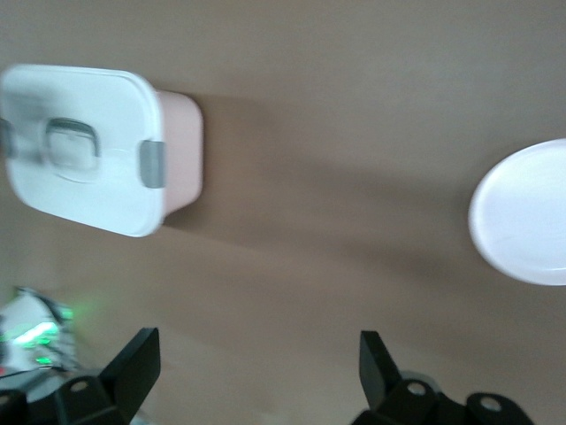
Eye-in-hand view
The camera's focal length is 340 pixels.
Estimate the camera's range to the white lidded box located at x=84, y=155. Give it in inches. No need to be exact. 20
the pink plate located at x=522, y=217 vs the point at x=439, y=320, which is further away point at x=439, y=320
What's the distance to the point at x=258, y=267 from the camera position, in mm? 627
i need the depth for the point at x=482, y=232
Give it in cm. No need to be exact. 46
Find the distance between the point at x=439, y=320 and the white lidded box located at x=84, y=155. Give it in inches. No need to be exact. 23
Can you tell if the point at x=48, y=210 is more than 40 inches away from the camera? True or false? False.
